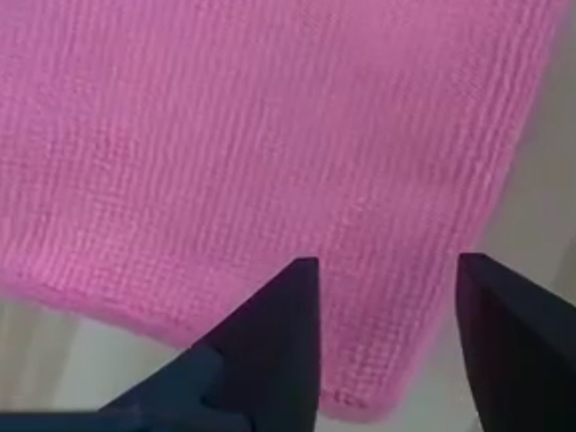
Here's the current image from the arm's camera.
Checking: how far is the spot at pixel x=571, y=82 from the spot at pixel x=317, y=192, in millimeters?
I get 53 millimeters.
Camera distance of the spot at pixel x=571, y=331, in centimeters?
Maybe 7.5 centimeters.
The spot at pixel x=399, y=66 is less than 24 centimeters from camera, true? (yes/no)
yes
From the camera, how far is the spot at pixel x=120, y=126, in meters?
Estimated at 0.133 meters.
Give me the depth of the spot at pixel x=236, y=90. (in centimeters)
Somewhere near 12.8 centimeters.
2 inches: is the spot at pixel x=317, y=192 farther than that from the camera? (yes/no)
yes
